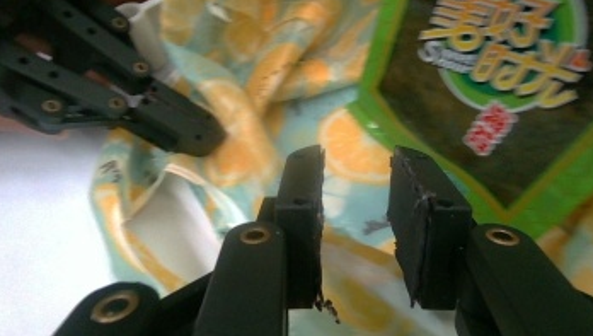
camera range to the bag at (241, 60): 19 cm
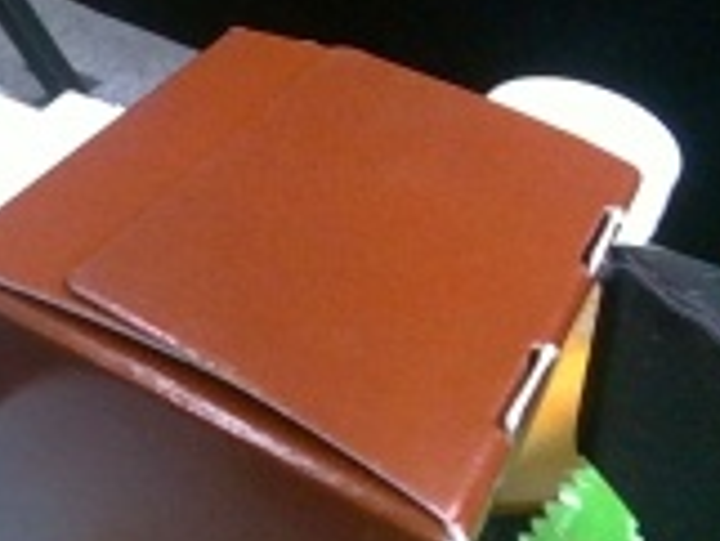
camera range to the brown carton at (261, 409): 9 cm
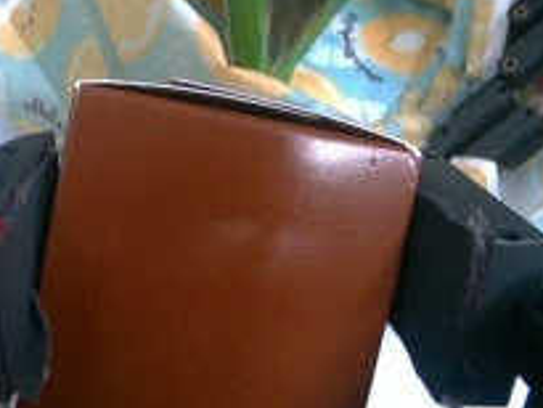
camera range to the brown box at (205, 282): 8 cm
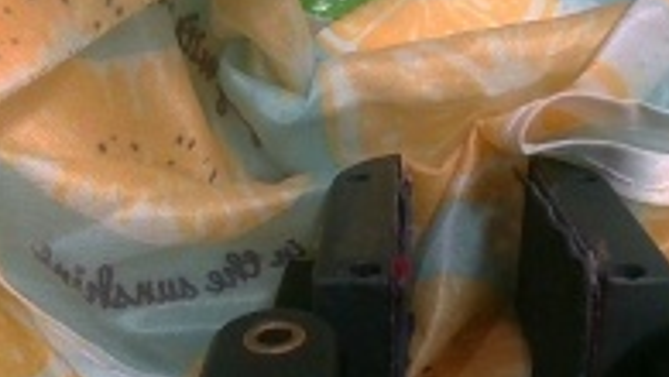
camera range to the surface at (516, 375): 9 cm
